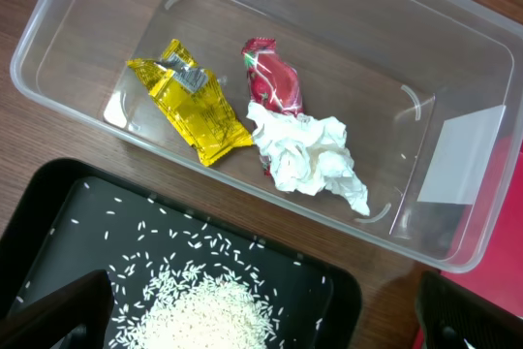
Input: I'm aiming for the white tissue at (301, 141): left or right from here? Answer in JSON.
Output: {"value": "right"}
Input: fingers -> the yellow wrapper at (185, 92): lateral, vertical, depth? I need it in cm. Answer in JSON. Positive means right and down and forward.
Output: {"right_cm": -6.0, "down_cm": -2.5, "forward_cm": 16.6}
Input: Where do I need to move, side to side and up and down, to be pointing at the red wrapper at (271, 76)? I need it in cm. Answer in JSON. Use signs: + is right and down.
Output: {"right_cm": 0.4, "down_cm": -3.2}
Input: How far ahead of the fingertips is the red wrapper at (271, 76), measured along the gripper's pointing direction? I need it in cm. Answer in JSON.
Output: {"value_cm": 19.8}
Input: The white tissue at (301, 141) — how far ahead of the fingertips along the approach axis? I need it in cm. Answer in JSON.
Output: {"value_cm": 15.9}
